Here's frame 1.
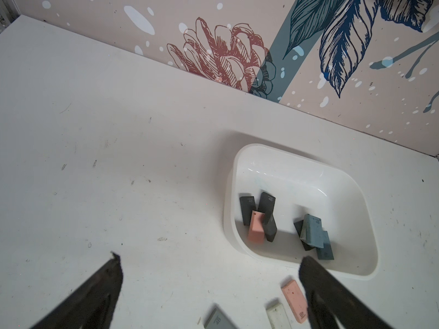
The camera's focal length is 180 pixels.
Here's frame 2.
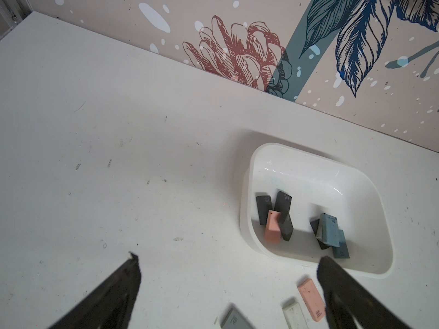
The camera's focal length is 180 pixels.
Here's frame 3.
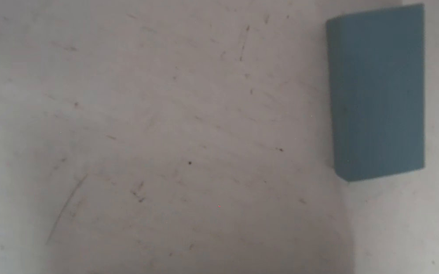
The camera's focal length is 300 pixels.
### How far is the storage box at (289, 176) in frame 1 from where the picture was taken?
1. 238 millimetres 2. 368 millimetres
2.

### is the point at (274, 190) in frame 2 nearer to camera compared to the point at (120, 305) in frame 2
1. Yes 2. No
2.

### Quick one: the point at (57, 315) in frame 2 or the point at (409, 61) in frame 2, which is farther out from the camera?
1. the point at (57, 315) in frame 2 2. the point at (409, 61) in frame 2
2.

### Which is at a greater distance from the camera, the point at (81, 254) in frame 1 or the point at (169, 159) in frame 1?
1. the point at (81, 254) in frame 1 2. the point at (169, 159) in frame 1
2.

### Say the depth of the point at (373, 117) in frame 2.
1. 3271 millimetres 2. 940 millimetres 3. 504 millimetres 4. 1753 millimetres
3.

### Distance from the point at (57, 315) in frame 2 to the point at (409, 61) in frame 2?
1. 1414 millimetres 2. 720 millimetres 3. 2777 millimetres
2.

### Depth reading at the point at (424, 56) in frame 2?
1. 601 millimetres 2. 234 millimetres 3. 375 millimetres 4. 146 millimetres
3.

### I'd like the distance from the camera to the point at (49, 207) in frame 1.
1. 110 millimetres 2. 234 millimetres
2.

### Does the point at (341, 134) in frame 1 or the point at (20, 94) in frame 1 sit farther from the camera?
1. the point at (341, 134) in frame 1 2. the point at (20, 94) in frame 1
1.

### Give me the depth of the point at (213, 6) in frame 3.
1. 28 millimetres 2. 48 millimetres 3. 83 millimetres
3.

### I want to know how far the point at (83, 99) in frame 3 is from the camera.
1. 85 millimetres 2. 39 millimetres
1.

